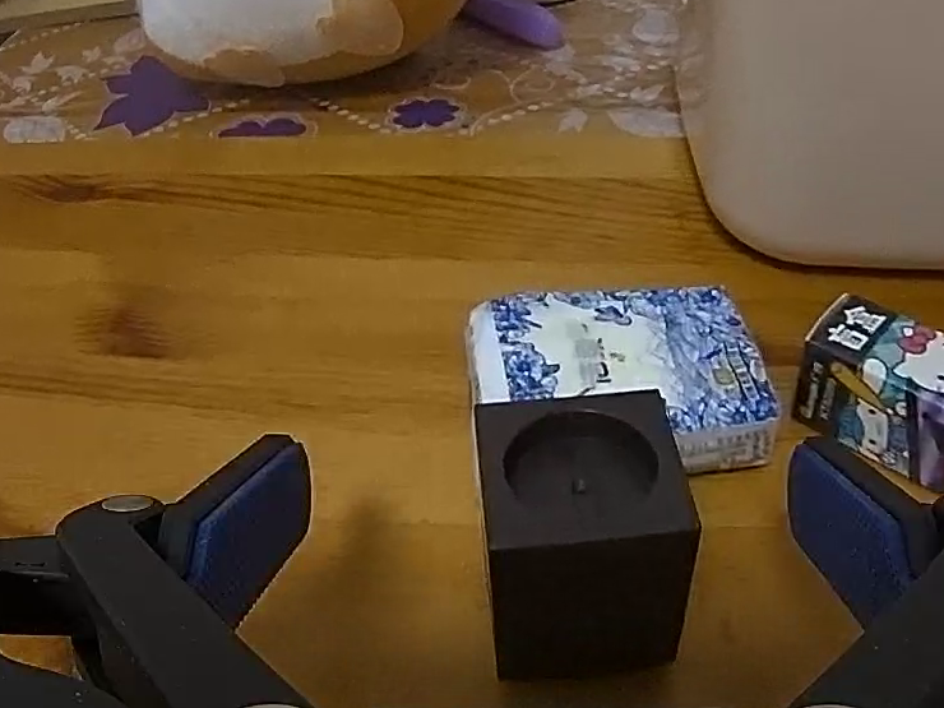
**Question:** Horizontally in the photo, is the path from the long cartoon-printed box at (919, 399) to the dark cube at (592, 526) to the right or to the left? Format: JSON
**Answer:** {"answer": "left"}

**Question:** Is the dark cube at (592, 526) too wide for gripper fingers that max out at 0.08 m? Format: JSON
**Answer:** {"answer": false}

